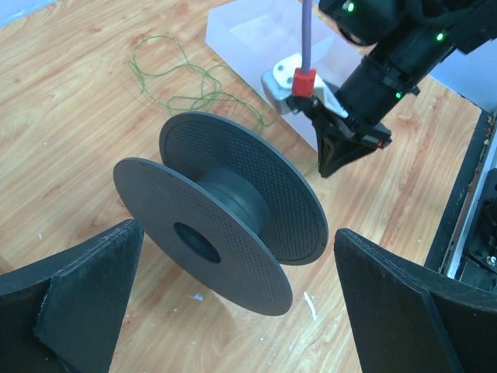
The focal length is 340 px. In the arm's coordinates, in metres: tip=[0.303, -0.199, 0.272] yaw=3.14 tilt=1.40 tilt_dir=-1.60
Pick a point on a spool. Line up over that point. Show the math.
Spool: pixel (211, 217)
Where the gripper would land: (197, 321)
Error right in the picture ≈ -0.006 m (measured in the arm's xy plane; from this camera angle, the point appears right of the landing spot)
Error up in the picture ≈ 0.044 m
Picture right, in the arm's axes = (cos(yaw), sin(yaw)) = (cos(3.14), sin(3.14)) = (-1.000, 0.002)
Picture up, in the arm's axes = (-sin(yaw), cos(yaw)) = (-0.002, -1.000)
Move = error right × picture right + error up × picture up = -0.006 × (-1.000, 0.002) + 0.044 × (-0.002, -1.000) = (0.006, -0.044) m
Goal = tip + move = (0.303, -0.199) + (0.006, -0.044) = (0.309, -0.243) m
Distance to move = √(0.006² + (-0.044)²) = 0.044 m
Lined up already (within 0.02 m)? 0.044 ≥ 0.02, so no
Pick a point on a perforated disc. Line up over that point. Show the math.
Perforated disc: pixel (206, 141)
Where the gripper would land: (197, 321)
Error right in the picture ≈ -0.013 m (measured in the arm's xy plane; from this camera angle, the point appears right of the landing spot)
Error up in the picture ≈ 0.125 m
Picture right, in the arm's axes = (cos(yaw), sin(yaw)) = (cos(3.14), sin(3.14)) = (-1.000, 0.002)
Picture up, in the arm's axes = (-sin(yaw), cos(yaw)) = (-0.002, -1.000)
Move = error right × picture right + error up × picture up = -0.013 × (-1.000, 0.002) + 0.125 × (-0.002, -1.000) = (0.013, -0.125) m
Goal = tip + move = (0.303, -0.199) + (0.013, -0.125) = (0.316, -0.324) m
Distance to move = √(0.013² + (-0.125)²) = 0.126 m
Lined up already (within 0.02 m)? 0.126 ≥ 0.02, so no
